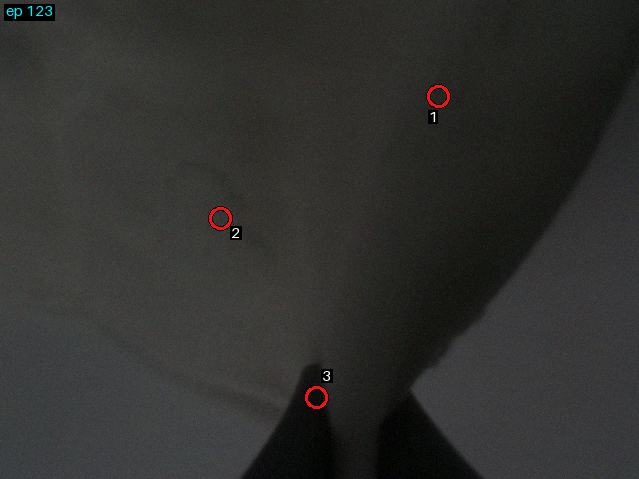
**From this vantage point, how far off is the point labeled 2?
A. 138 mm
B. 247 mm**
A. 138 mm

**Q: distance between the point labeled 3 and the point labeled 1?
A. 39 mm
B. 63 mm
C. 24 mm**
B. 63 mm

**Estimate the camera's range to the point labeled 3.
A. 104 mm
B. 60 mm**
A. 104 mm

